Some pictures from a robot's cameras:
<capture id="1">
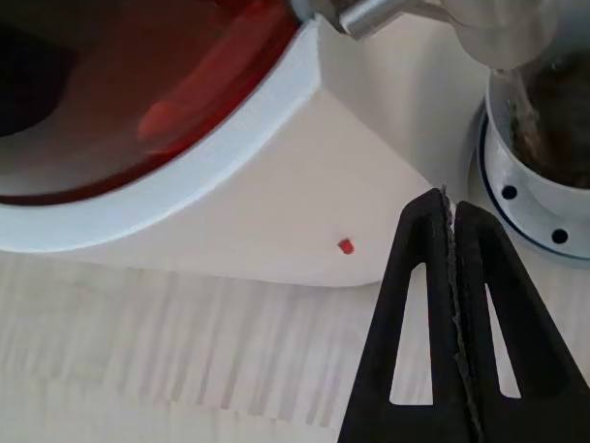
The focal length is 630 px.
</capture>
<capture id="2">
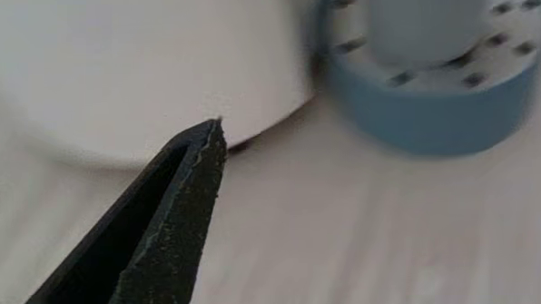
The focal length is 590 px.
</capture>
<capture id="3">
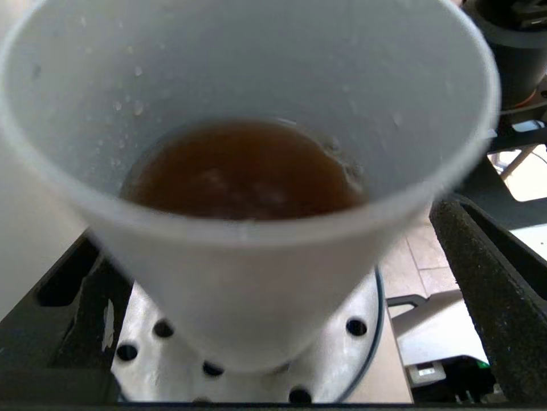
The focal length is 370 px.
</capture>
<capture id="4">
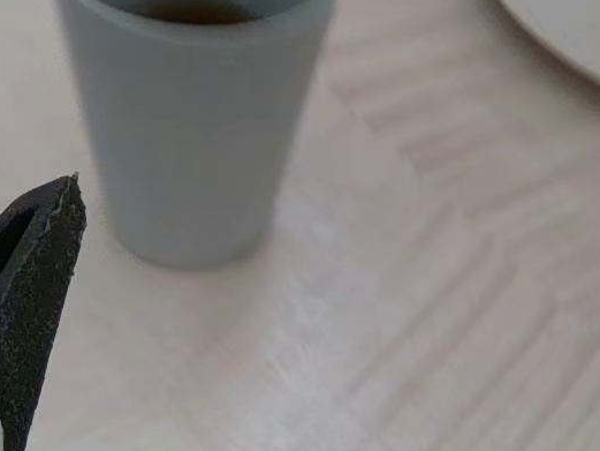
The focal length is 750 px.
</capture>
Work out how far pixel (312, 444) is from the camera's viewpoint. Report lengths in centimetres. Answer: 23 cm
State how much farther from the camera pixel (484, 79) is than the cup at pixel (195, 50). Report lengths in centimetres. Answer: 18 cm
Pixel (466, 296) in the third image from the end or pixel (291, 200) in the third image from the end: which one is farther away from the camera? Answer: pixel (291, 200) in the third image from the end
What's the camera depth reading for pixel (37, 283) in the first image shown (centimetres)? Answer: 50 cm
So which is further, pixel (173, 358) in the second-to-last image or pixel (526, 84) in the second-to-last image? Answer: pixel (526, 84) in the second-to-last image
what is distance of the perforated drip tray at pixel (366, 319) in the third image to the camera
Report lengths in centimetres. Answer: 15 cm
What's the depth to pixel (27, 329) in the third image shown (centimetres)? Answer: 7 cm
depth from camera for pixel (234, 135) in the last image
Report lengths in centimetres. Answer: 20 cm
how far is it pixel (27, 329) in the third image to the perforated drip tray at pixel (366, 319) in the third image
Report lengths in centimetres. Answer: 12 cm
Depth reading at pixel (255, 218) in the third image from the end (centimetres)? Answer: 31 cm
